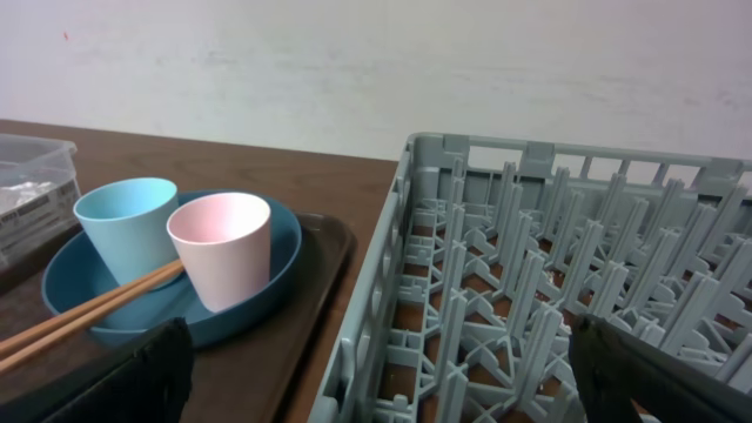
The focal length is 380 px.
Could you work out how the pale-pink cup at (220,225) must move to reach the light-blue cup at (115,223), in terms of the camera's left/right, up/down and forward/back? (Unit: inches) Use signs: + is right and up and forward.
-2.5, +0.1, -1.5
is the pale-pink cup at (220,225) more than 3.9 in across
no
